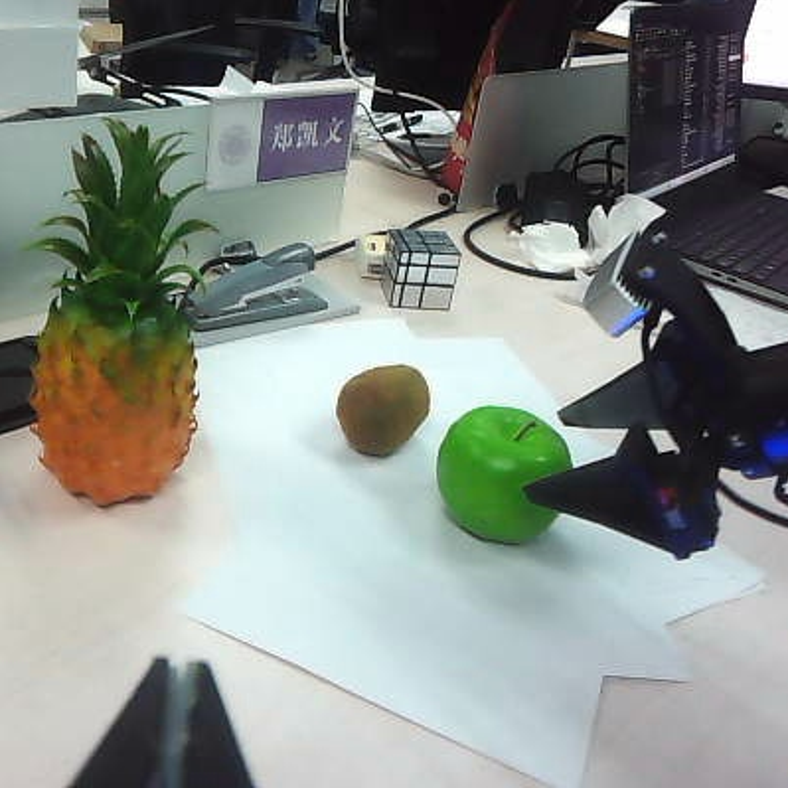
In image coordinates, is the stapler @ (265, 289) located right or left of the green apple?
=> left
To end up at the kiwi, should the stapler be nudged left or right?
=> right
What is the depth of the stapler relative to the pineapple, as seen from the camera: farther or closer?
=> farther
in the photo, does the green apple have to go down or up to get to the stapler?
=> up
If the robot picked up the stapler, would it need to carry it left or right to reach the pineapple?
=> left
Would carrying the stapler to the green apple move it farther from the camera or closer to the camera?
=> closer
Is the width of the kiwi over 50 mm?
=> yes
